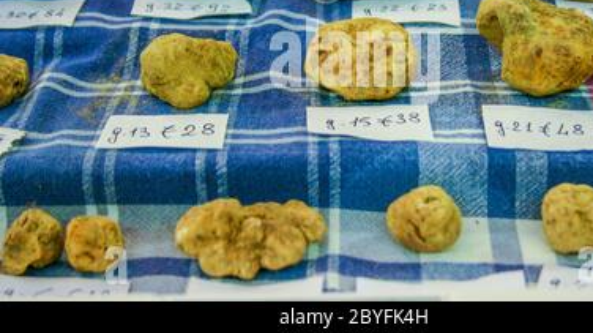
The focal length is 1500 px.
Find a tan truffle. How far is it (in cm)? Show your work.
Pixel: (248, 235)
Edges: (175, 240), (325, 229)
Size in pixels = √((325 - 175)² + (240 - 229)²) = 150 px
Physical size ≈ 4.1 cm
Depth = focal length · physical size / size in pixels = 1500 · 4.1 / 150 = 41.0 cm
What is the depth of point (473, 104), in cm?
45.8
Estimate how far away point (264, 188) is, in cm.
43.3
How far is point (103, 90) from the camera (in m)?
0.472
